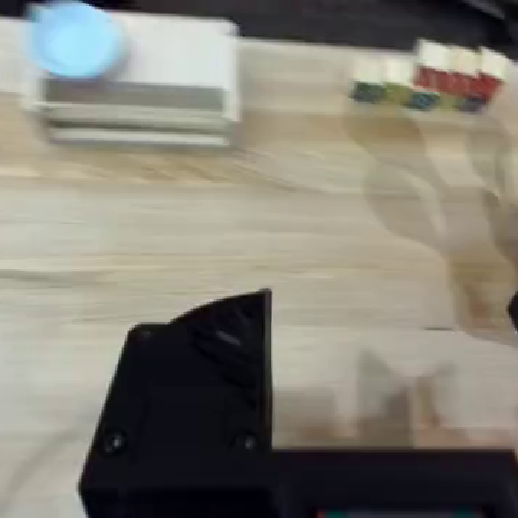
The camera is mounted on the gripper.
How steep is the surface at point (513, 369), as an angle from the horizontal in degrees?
0 deg

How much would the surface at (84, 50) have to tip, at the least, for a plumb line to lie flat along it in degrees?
89 deg

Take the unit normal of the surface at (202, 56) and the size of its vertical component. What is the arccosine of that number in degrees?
1 deg

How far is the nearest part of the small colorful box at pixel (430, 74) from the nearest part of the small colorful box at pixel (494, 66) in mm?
30mm

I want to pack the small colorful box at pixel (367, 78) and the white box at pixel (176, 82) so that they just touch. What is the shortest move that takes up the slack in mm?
121mm

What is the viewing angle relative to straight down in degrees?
19 deg

